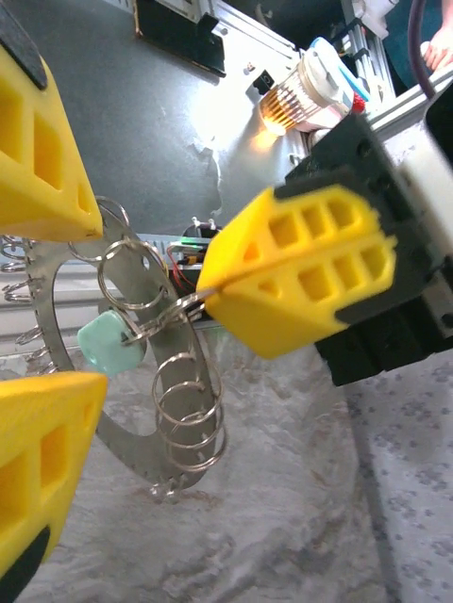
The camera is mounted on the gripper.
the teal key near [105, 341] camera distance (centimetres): 13
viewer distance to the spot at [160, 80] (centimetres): 54
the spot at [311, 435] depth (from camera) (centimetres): 59
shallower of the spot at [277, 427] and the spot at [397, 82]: spot at [277, 427]
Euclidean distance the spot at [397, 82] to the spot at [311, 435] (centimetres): 114
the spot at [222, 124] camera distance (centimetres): 60
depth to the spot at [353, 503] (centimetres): 62
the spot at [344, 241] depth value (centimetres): 12
